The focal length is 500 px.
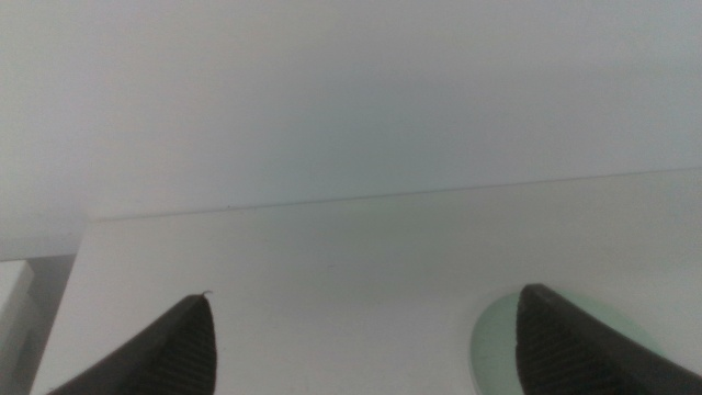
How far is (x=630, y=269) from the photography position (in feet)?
1.940

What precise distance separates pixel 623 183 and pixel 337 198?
1.371 feet

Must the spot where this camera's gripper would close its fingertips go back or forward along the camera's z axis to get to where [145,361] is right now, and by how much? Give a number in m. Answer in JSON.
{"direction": "back", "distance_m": 0.033}

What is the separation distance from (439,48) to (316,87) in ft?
0.473

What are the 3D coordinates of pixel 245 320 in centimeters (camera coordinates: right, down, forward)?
(-11.0, 12.8, 51.8)

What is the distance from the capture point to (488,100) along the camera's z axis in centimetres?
61.4

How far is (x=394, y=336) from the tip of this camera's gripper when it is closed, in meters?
0.403

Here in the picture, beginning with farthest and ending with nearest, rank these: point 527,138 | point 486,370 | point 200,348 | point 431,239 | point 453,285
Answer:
1. point 527,138
2. point 431,239
3. point 453,285
4. point 486,370
5. point 200,348

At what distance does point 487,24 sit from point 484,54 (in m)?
0.034

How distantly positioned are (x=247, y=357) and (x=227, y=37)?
1.052ft

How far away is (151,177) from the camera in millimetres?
601

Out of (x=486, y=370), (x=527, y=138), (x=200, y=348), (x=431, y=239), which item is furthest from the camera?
(x=527, y=138)

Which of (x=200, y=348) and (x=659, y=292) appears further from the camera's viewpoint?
(x=659, y=292)

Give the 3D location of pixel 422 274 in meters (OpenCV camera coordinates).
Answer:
(0.083, 0.089, 0.572)

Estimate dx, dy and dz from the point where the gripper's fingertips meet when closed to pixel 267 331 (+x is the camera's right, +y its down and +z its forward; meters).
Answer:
(-0.089, 0.106, 0.387)

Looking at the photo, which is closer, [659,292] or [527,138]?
[659,292]

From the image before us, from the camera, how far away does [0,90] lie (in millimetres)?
507

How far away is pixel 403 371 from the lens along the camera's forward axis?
1.564 ft

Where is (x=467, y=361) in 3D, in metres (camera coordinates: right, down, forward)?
(0.113, 0.158, 0.481)

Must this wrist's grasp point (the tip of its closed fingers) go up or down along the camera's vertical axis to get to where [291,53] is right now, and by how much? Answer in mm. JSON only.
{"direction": "up", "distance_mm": 185}

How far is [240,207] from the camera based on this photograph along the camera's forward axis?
656 millimetres

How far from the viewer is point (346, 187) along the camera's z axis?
66.2cm

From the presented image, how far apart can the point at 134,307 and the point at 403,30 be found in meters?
0.414

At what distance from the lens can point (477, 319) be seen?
0.515 m

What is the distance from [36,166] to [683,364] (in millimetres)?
716

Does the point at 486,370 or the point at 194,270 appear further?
the point at 194,270

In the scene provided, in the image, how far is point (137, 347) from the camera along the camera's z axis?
0.091m
